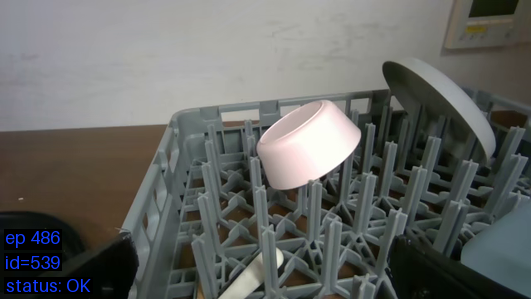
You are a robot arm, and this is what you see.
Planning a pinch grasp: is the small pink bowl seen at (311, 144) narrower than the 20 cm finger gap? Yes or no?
Yes
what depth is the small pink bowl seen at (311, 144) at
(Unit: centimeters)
26 cm from the camera.
